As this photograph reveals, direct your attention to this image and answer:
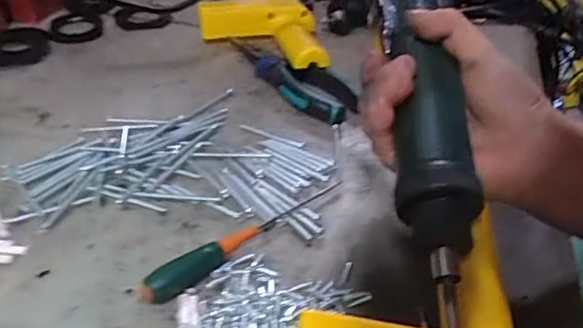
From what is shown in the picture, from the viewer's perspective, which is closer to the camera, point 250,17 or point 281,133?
point 281,133

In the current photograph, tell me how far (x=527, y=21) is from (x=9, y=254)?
1.857 ft

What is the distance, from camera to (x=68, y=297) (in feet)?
0.93

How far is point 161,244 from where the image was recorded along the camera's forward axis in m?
0.32

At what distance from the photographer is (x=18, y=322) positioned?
27.0 cm

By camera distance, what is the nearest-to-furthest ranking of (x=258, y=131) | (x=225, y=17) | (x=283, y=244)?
(x=283, y=244) → (x=258, y=131) → (x=225, y=17)

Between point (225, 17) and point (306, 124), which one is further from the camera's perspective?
point (225, 17)

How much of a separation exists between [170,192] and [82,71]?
0.18 metres

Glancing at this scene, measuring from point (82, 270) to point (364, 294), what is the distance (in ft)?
0.53

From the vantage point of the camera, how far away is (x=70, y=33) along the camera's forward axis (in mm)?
508

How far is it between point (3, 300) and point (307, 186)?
19.4cm

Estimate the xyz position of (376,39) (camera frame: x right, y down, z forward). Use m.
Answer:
(0.055, -0.080, 0.331)

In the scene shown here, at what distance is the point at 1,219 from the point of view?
32.3 centimetres

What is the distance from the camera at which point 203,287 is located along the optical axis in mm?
293

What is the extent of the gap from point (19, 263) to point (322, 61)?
279 mm

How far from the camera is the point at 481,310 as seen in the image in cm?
24.0

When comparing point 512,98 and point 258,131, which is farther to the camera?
point 258,131

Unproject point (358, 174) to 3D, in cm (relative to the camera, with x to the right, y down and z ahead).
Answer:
(4.9, 0.8, 37.5)

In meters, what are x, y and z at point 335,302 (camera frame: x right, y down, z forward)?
(0.024, 0.077, 0.287)

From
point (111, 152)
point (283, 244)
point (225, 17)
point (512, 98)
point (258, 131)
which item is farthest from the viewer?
point (225, 17)

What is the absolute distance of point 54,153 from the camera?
363 mm

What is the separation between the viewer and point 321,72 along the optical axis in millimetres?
445

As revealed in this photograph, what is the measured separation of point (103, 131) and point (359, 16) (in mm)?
330
